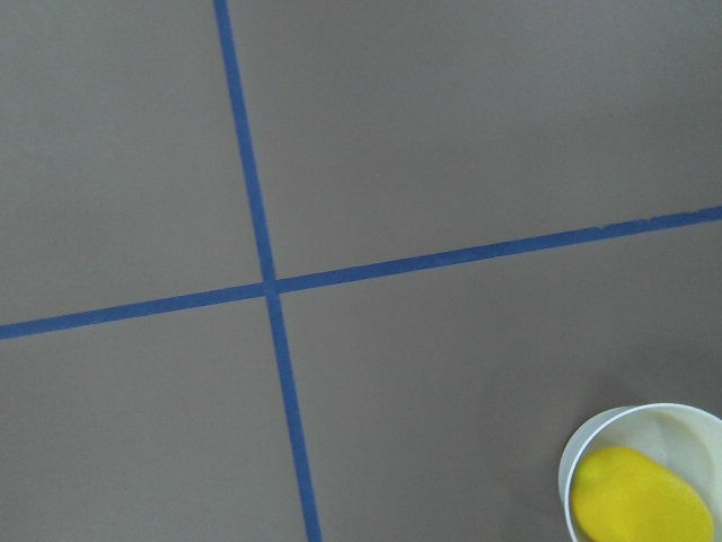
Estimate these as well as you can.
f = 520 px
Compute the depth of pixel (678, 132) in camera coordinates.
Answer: Measured from the camera, pixel (678, 132) is 37 cm away.
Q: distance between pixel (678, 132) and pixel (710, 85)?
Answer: Taking depth into account, pixel (678, 132) and pixel (710, 85) are 4 cm apart.
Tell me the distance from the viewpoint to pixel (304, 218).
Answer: The camera's distance to pixel (304, 218) comes out to 37 cm.
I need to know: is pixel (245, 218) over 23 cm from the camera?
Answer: yes
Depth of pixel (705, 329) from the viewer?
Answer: By my estimate, pixel (705, 329) is 36 cm from the camera.
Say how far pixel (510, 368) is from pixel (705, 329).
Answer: Pixel (705, 329) lies at a distance from pixel (510, 368) of about 14 cm.
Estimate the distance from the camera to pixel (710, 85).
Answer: By my estimate, pixel (710, 85) is 37 cm from the camera.
